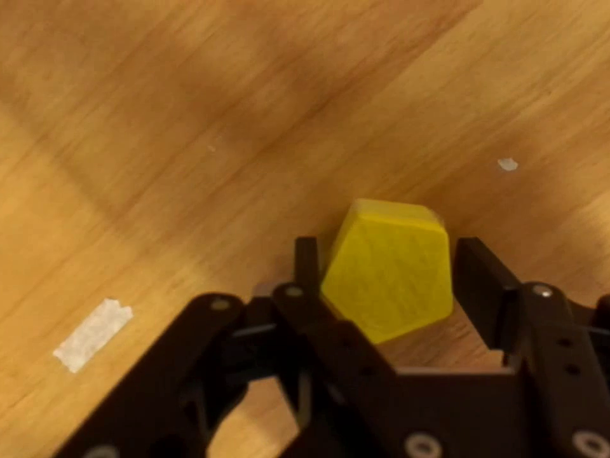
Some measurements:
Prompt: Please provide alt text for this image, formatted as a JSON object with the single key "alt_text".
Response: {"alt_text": "A black robotic gripper positioned around a yellow block above a wooden surface."}

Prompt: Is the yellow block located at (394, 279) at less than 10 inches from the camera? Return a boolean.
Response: True

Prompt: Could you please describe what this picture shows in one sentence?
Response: The picture shows a yellow, faceted block between the black fingers of a gripper, above a wood-grained surface bearing a pale strip and a small white fleck.

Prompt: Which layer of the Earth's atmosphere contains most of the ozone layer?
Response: The stratosphere.

